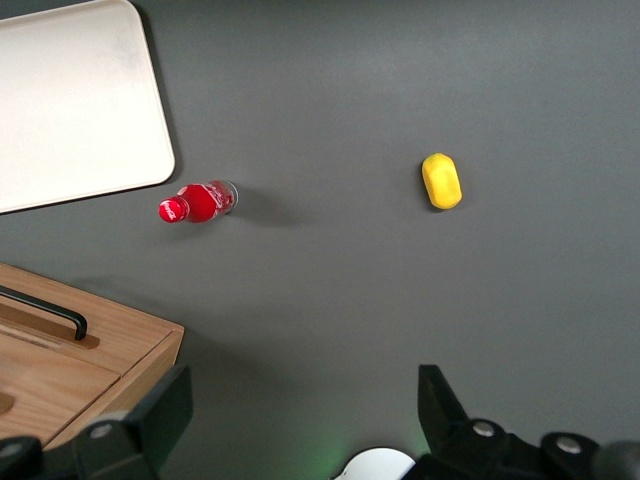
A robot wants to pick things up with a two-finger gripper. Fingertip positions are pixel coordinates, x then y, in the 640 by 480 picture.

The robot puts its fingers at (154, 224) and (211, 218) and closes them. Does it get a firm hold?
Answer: Yes

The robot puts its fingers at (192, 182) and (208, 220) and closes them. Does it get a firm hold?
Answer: No

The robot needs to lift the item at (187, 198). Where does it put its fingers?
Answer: [[182, 185], [194, 225]]

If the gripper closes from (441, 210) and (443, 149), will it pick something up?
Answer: Yes

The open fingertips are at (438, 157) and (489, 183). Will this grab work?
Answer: No

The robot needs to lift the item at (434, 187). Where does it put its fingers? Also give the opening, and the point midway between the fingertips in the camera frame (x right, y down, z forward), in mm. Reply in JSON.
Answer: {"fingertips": [[417, 187], [459, 175]], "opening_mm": 63, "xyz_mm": [169, -88, 571]}

